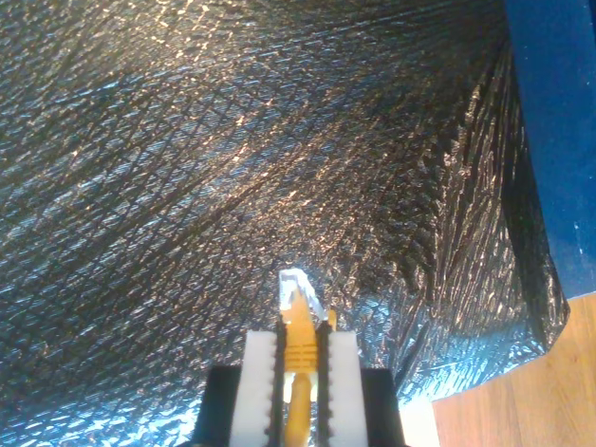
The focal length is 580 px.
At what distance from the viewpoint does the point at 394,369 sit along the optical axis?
0.328 meters

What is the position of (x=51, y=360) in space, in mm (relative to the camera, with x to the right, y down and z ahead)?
(-125, 70, 299)

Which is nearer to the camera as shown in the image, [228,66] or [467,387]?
[228,66]

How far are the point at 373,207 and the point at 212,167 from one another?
0.092 m

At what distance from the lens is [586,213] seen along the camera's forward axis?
39.3 centimetres

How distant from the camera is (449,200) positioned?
1.084 feet

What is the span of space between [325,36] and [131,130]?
0.116 meters

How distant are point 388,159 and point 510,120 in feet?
0.256

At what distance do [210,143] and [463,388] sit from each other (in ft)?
0.664

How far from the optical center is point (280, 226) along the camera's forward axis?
1.036 ft

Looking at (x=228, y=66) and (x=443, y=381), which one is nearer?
(x=228, y=66)

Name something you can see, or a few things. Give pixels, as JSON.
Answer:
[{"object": "cable", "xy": [300, 351]}]

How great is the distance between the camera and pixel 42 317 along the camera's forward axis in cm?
29.7

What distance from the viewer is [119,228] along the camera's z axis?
0.989ft

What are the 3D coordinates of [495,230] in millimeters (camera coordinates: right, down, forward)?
(115, 4, 336)

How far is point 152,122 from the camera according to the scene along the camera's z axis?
303 mm

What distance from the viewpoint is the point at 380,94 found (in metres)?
0.324

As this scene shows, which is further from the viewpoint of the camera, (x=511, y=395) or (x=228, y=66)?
(x=511, y=395)
